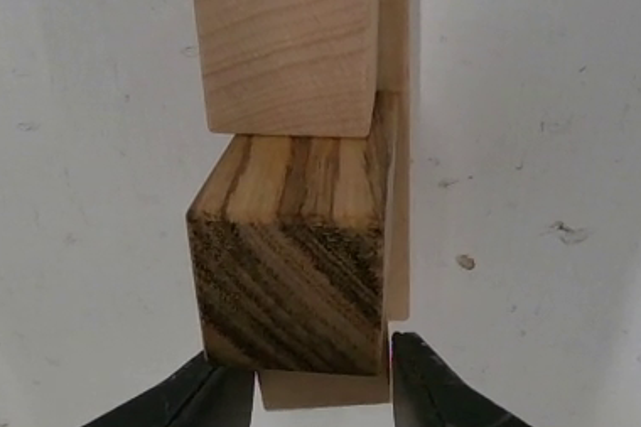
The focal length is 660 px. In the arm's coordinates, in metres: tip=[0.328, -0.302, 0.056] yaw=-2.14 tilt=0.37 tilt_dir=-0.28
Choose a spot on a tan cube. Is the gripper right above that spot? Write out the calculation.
Tan cube: pixel (284, 5)
Where the gripper would land: (339, 257)
Error right in the image: about -0.003 m
Error up in the image: about 0.073 m
Image right, in the arm's axes = (cos(yaw), sin(yaw)) = (cos(-2.14), sin(-2.14)) = (-0.539, -0.842)
Image up, in the arm's axes = (-sin(yaw), cos(yaw)) = (0.842, -0.539)
Move = error right * image right + error up * image up = -0.003 * (-0.539, -0.842) + 0.073 * (0.842, -0.539) = (0.063, -0.037) m
New position = tip + move = (0.328, -0.302) + (0.063, -0.037) = (0.391, -0.339) m
Length of the move = sqrt(0.063^2 + (-0.037)^2) = 0.073 m
Lined up (within 0.02 m)? 0.073 >= 0.02, so no
